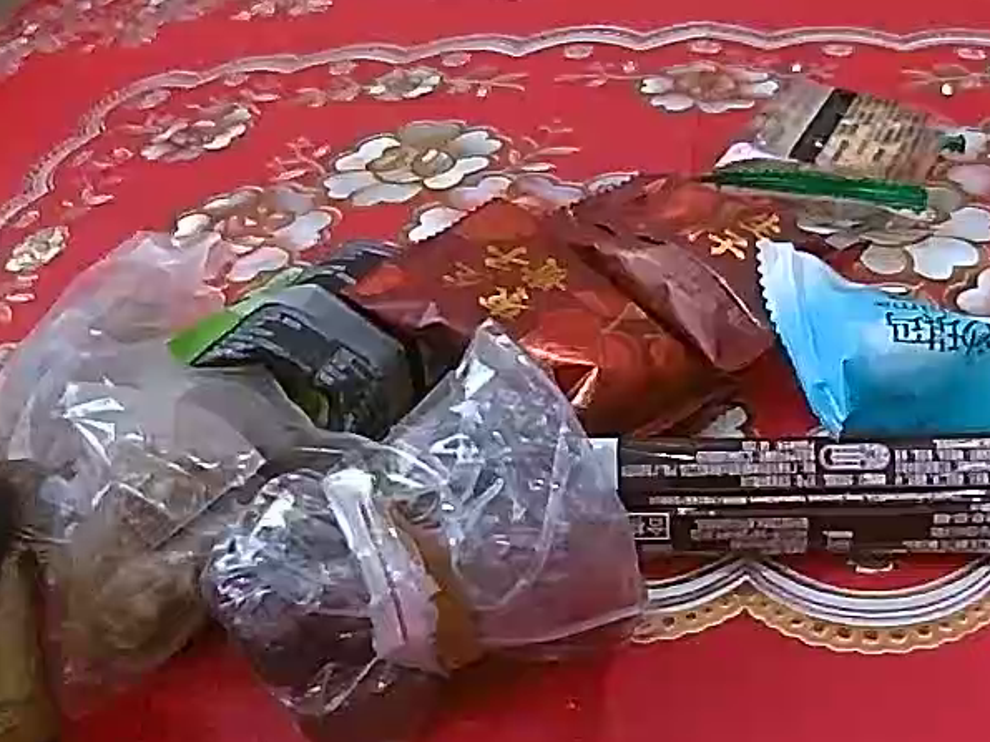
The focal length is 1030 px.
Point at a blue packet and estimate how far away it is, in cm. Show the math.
Position in the image: (882, 364)
Opposite edges: (899, 435), (941, 307)
Apparent size = sqrt((941 - 899)^2 + (435 - 307)^2) = 135 px
Actual size: about 2.7 cm
Depth = focal length * actual size / apparent size = 1030 * 2.7 / 135 = 20.6 cm
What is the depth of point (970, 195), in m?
0.28
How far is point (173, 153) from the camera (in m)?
0.36
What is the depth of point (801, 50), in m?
0.36
